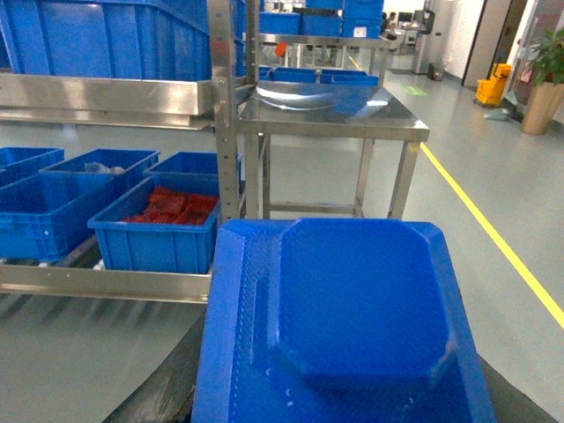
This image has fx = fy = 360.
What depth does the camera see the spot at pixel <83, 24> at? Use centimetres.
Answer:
72.5 cm.
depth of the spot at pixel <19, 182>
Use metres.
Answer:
1.318 m.
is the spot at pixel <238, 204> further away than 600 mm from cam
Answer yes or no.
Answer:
Yes.
